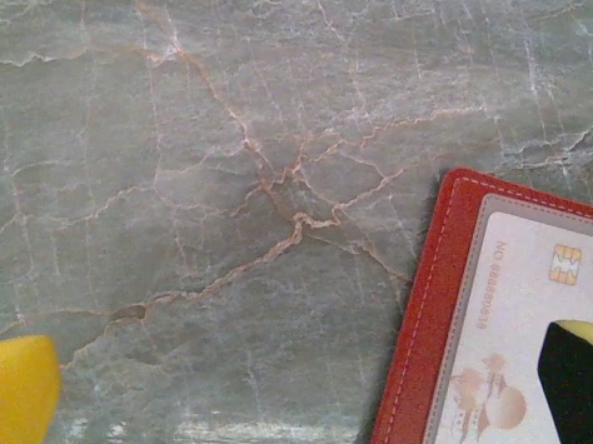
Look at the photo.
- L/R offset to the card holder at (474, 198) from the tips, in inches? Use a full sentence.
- To be in line with the card holder at (474, 198), the fingertips should slide 2.2 in to the right.
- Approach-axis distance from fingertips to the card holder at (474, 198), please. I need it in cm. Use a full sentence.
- In the gripper's forward direction, the gap from the tips to the card holder at (474, 198) measures 6.7 cm.
